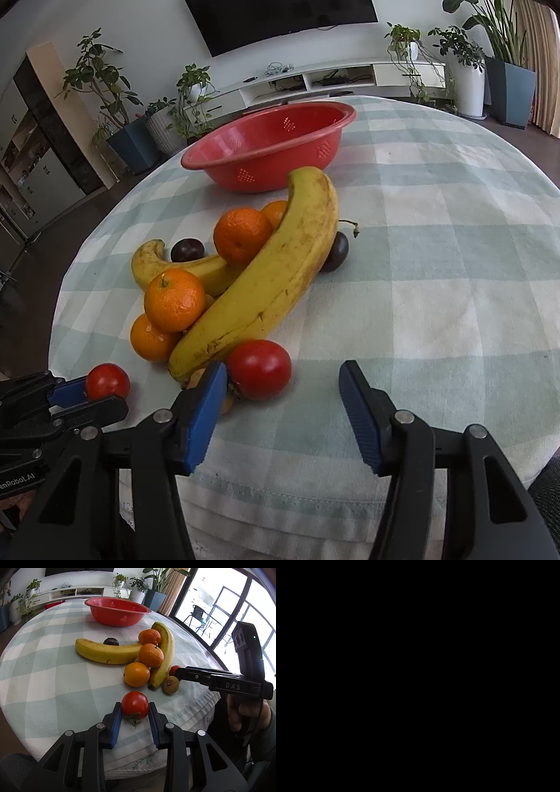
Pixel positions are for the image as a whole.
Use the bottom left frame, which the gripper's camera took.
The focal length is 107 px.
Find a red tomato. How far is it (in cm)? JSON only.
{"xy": [135, 705], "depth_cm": 10.3}
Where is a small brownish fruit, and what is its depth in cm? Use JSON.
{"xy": [171, 684], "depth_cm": 16.0}
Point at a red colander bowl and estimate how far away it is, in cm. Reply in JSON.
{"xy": [119, 611], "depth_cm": 19.2}
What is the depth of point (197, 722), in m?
0.142
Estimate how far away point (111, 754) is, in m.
0.090
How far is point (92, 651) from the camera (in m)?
0.149
